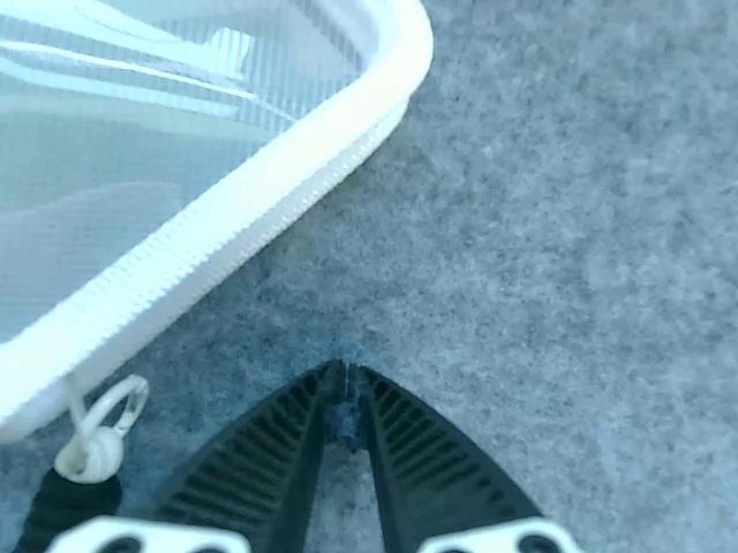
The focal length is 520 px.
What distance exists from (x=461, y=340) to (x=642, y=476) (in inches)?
2.07

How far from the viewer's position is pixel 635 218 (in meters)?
0.13

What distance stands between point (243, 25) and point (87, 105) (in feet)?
0.14

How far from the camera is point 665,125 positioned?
0.13 meters

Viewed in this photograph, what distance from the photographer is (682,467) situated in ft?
0.40

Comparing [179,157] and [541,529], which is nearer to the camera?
[541,529]

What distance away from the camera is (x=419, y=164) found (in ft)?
0.42

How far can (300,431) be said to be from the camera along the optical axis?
0.10 metres

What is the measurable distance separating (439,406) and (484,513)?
4.5cm

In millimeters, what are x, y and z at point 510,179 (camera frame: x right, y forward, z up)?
(31, 127, 24)

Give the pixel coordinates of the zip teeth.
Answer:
(232, 230)

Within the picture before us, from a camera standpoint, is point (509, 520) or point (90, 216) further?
point (90, 216)

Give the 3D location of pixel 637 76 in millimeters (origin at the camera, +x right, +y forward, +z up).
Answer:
(62, 128, 49)

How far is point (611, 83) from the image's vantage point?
128 mm

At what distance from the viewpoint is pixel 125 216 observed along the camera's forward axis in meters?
0.13

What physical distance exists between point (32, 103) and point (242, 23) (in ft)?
0.18

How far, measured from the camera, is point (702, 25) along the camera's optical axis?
12.8 cm
